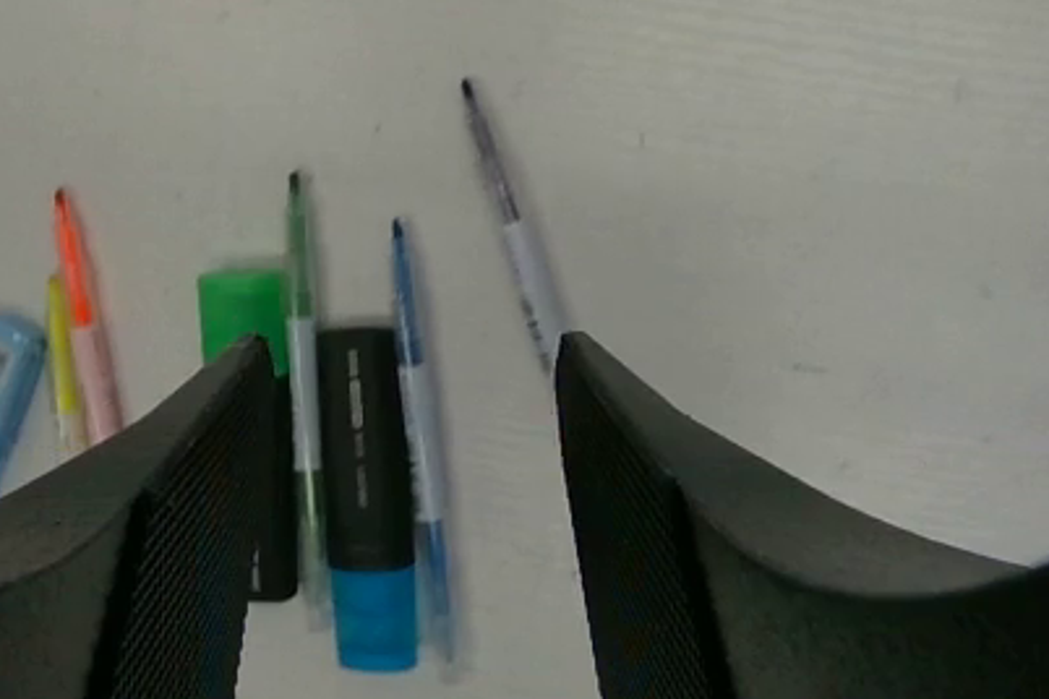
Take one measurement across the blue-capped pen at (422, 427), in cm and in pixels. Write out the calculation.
Physical size ≈ 14.3 cm
Edge pixels: (403, 224), (447, 673)
Apparent size = √((447 - 403)² + (673 - 224)²) = 451 px
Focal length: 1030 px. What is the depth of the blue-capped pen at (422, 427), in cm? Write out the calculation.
Distance = focal length · physical size / apparent size = 1030 · 14.3 / 451 = 32.7 cm
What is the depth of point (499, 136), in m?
0.309
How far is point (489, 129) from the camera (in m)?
0.309
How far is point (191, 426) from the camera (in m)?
0.107
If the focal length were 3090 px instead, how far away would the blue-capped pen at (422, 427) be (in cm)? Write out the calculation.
Distance = focal length · physical size / apparent size = 3090 · 14.3 / 451 = 98.0 cm
